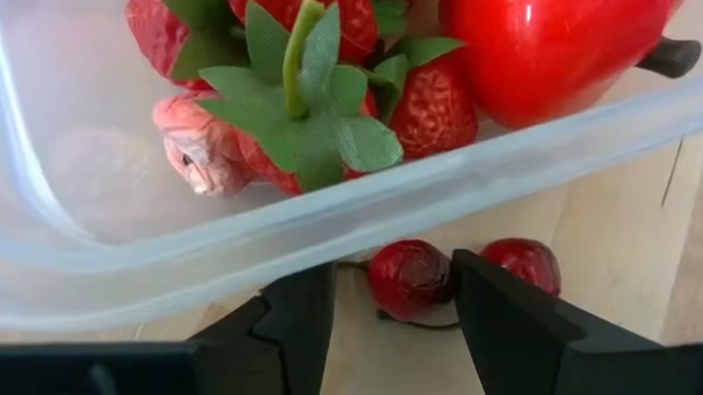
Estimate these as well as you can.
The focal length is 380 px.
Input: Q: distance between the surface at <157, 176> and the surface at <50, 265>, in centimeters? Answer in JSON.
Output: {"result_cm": 3.8}
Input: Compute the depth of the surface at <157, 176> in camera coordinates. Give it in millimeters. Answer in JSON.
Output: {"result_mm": 114}
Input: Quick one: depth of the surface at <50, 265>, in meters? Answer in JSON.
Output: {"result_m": 0.108}
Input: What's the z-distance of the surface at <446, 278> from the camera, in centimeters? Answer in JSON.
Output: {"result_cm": 10.4}
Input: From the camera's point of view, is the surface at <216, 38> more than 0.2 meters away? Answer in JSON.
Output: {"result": false}
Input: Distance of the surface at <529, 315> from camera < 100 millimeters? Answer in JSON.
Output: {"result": true}
